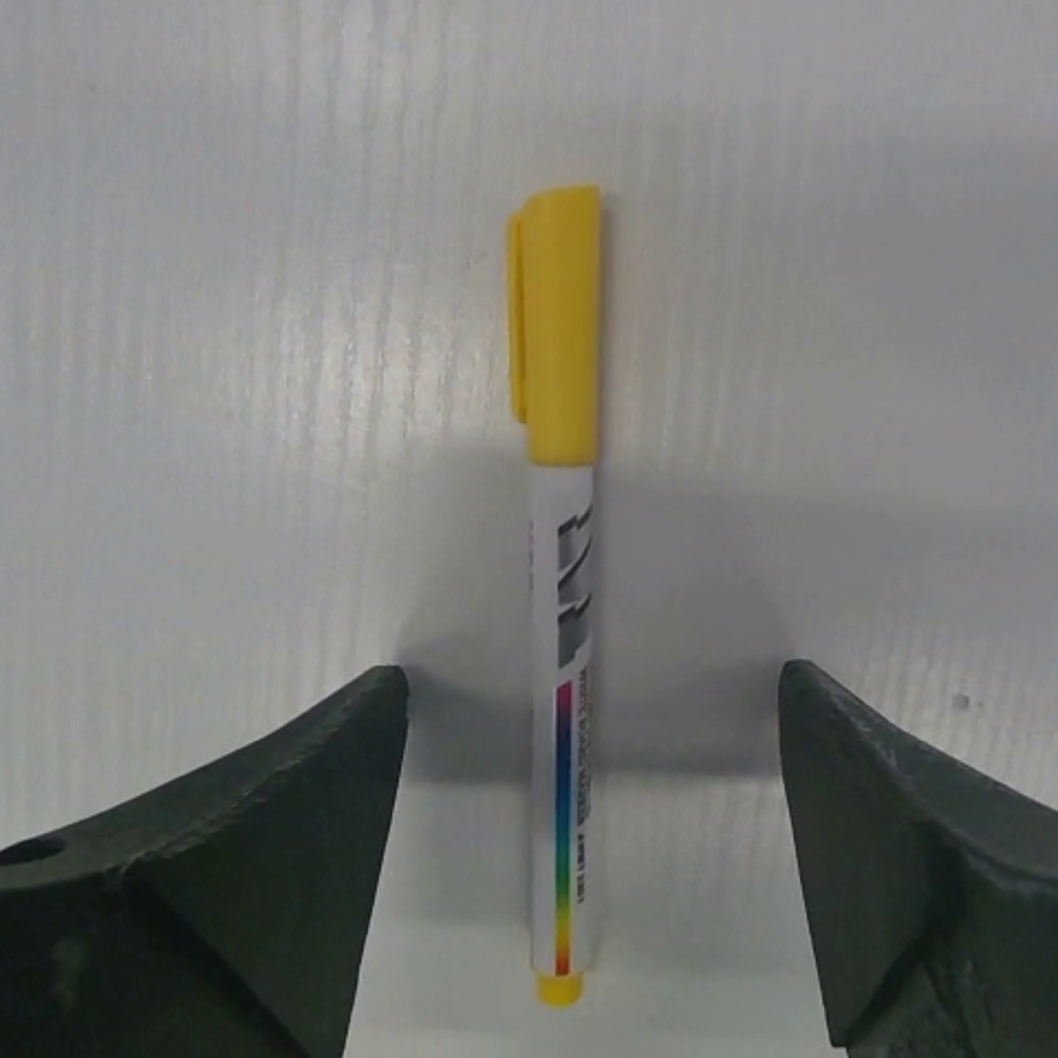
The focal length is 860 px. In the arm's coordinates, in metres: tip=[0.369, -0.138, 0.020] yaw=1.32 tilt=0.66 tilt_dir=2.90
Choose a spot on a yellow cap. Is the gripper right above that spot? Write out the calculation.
Yellow cap: pixel (552, 241)
Going straight down, the gripper lands at: (591, 680)
Gap right in the picture: about -0.005 m
Gap up in the picture: about 0.071 m
Picture right, in the arm's axes = (cos(yaw), sin(yaw)) = (cos(1.32), sin(1.32)) = (0.248, 0.969)
Picture up, in the arm's axes = (-sin(yaw), cos(yaw)) = (-0.969, 0.248)
Move = gap right * picture right + gap up * picture up = -0.005 * (0.248, 0.969) + 0.071 * (-0.969, 0.248) = (-0.070, 0.013) m
Target = tip + move = (0.369, -0.138) + (-0.070, 0.013) = (0.299, -0.125) m
Distance to move = sqrt((-0.070)^2 + 0.013^2) = 0.071 m
Lined up (within 0.02 m)? 0.071 >= 0.02, so no
